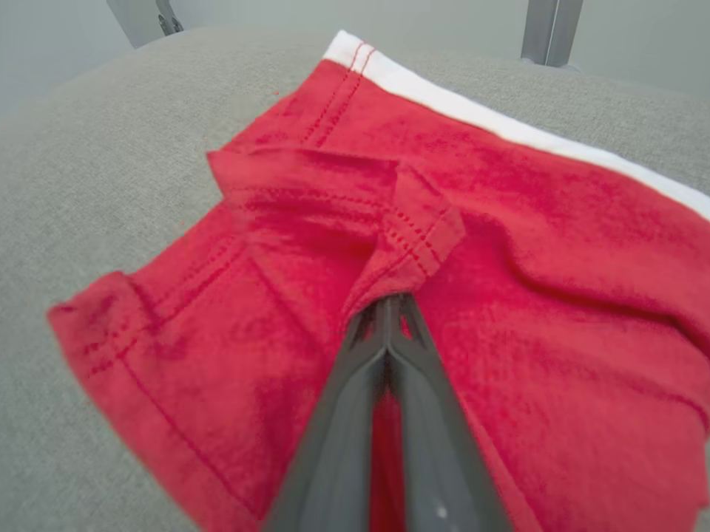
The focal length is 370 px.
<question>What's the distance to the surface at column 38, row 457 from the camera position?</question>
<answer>14.7cm</answer>
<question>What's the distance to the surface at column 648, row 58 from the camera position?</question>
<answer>44.4cm</answer>
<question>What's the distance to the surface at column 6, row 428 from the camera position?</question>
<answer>15.9cm</answer>
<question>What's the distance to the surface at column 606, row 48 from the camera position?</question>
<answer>46.8cm</answer>
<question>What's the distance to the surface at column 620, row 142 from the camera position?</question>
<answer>18.7cm</answer>
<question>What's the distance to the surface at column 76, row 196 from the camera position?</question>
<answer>24.8cm</answer>
